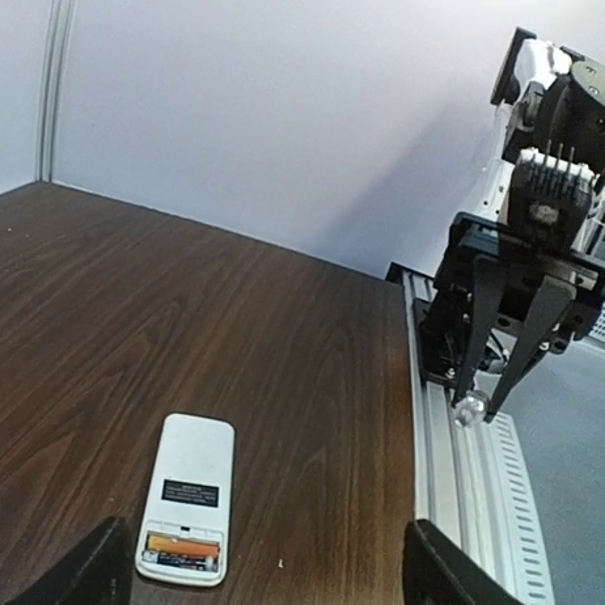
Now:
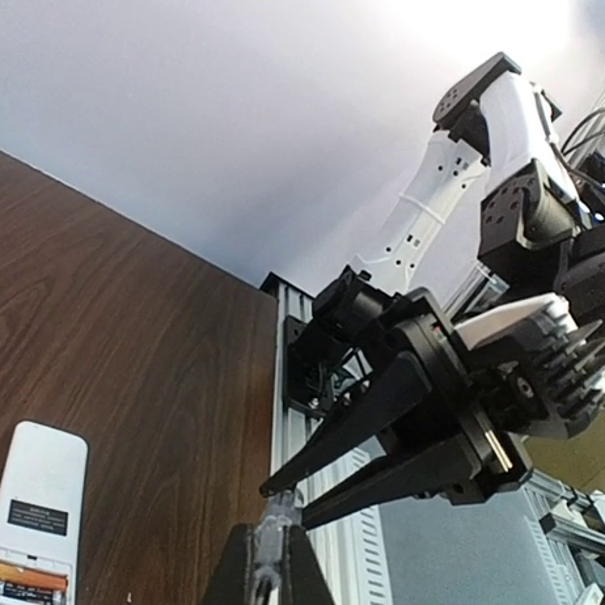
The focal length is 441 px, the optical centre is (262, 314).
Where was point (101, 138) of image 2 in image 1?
[205, 169]
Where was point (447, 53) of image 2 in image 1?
[499, 10]
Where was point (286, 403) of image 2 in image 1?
[423, 378]
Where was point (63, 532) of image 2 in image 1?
[214, 504]
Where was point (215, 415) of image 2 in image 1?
[355, 395]
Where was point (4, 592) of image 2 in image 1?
[158, 560]
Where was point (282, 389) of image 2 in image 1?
[418, 365]
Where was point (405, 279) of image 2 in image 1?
hidden
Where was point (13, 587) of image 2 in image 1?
[167, 555]
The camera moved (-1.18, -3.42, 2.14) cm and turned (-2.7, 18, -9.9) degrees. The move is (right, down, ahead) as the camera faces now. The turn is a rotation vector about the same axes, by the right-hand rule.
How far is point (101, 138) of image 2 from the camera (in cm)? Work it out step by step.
Same point in image 1: (205, 169)
Lens distortion: too large to triangulate
Depth ≈ 64.1 cm
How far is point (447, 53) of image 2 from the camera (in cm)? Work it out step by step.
Same point in image 1: (499, 10)
Lens distortion: too large to triangulate
Depth ≈ 55.5 cm
